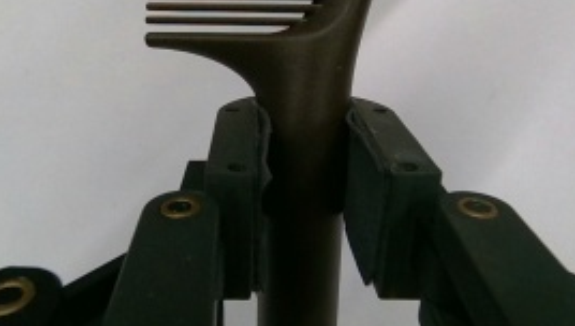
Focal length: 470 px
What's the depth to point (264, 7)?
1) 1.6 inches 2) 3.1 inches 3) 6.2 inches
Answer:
2)
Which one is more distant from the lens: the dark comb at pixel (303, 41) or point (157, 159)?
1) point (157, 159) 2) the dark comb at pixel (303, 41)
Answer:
1)
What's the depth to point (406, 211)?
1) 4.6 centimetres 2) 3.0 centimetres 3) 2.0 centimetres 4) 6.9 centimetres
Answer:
4)
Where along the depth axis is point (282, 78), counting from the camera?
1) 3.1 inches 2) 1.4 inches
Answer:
1)
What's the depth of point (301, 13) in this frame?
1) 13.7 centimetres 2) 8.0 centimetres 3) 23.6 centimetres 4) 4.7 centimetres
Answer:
2)
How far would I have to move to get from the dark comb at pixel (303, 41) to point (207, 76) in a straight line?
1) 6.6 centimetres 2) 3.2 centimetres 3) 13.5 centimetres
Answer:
3)
